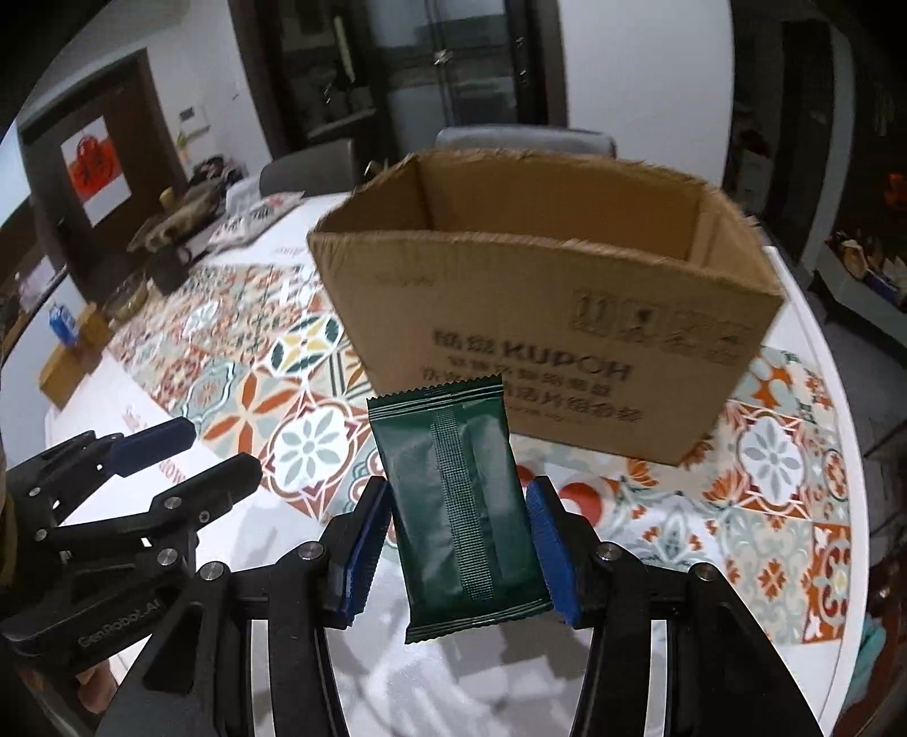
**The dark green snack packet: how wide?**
44 mm

